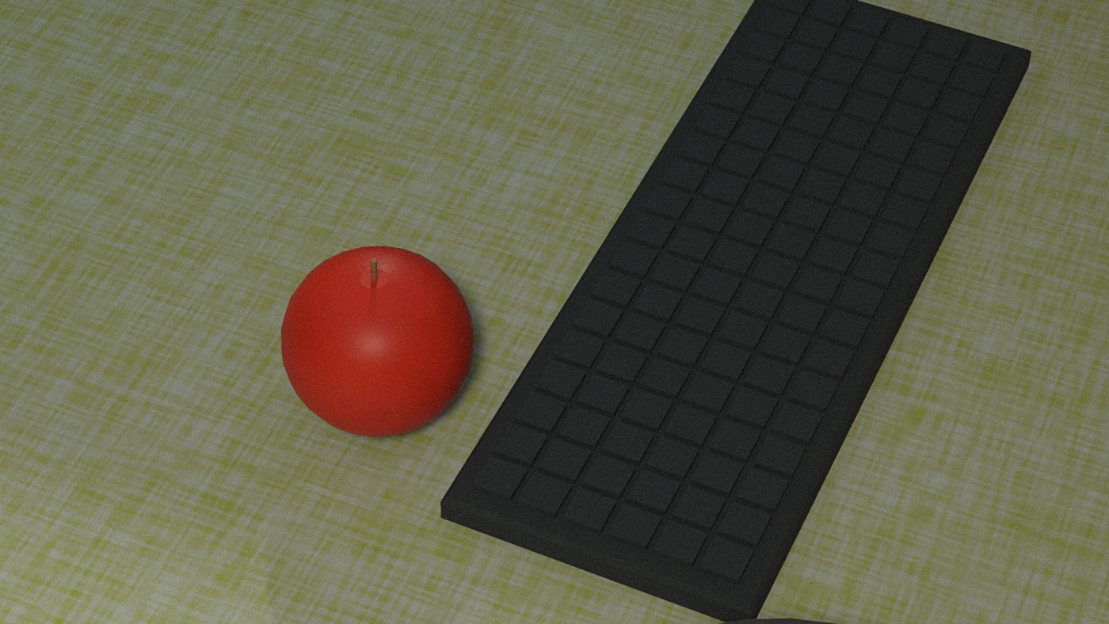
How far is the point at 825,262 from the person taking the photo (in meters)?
1.072

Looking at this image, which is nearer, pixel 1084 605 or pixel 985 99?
pixel 1084 605

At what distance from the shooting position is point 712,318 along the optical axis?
1.048 meters

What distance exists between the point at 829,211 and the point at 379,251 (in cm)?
21.2

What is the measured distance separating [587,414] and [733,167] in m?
0.159

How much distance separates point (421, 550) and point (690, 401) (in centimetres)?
12.5

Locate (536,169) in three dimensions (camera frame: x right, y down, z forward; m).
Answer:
(-0.008, -0.064, 1.134)

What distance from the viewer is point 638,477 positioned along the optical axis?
993mm

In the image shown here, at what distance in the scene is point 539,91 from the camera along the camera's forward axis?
117.0cm

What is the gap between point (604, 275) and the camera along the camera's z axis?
1.064 meters

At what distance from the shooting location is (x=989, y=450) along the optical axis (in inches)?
40.28

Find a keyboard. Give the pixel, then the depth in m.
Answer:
(741, 305), 1.054 m

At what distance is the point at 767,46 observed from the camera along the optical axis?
45.99 inches

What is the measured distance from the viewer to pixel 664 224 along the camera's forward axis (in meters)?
1.086

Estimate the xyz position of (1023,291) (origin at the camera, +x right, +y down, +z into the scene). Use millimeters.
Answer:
(201, -9, 1086)

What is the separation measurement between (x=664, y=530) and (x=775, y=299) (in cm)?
13.3

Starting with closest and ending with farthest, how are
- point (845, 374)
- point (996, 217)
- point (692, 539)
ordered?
point (692, 539) < point (845, 374) < point (996, 217)

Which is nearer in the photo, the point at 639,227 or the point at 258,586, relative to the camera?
the point at 258,586
